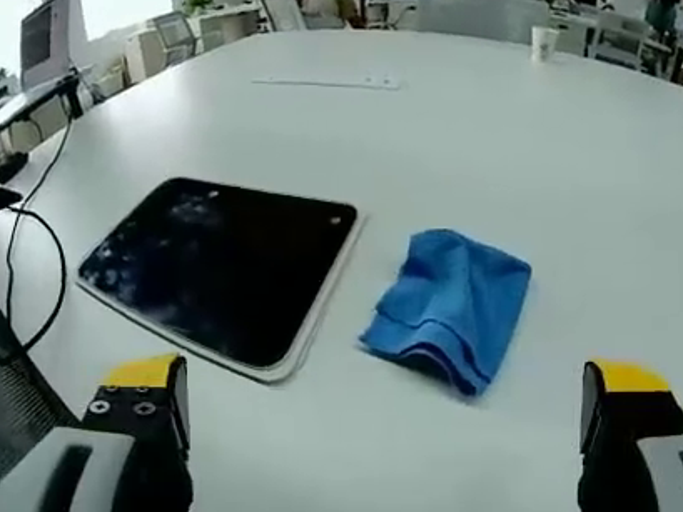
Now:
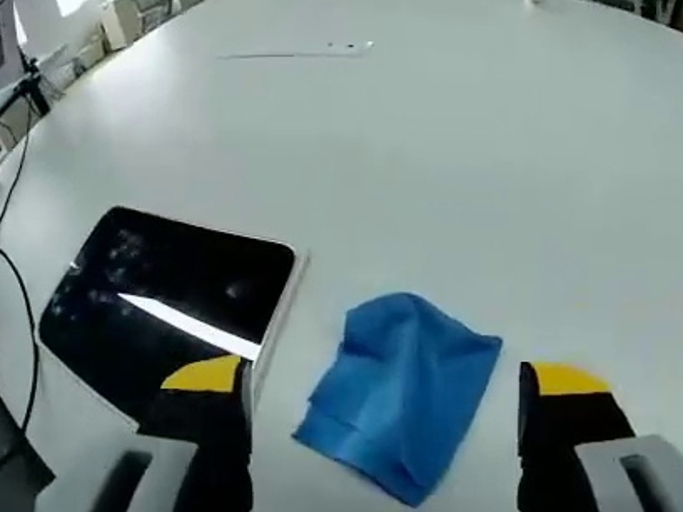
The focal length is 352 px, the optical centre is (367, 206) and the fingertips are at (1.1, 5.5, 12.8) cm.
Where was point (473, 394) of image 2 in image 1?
[515, 303]
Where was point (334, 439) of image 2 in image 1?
[401, 337]
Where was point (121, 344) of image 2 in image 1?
[179, 276]
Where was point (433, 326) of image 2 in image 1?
[477, 255]
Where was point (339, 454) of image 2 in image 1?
[408, 345]
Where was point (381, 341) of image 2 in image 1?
[438, 262]
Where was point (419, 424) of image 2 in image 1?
[477, 321]
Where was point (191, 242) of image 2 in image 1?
[254, 204]
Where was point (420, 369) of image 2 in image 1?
[471, 283]
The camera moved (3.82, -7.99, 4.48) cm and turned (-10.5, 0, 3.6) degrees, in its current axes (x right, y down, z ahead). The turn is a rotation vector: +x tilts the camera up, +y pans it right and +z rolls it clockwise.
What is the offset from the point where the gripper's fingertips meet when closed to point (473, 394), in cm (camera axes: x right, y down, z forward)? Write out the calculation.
Same point in image 1: (515, 303)
Lens distortion: too large to triangulate
Estimated depth ≈ 15.9 cm
Right of the camera ≈ 5.5 cm
Down from the camera ≈ 9.8 cm
Offset = (right, down, depth) - fingertips = (5.5, 9.8, 15.9) - (1.1, 5.5, 12.8) = (4.4, 4.3, 3.1) cm
If I closed now, would that point be between the fingertips? no
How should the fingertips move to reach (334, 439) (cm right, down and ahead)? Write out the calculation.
Same point in image 1: (401, 337)
Lens distortion: too large to triangulate
Estimated depth ≈ 15.1 cm
Right of the camera ≈ -1.7 cm
Down from the camera ≈ 12.0 cm
Offset = (right, down, depth) - fingertips = (-1.7, 12.0, 15.1) - (1.1, 5.5, 12.8) = (-2.8, 6.5, 2.3) cm
If I closed now, would that point be between the fingertips? no
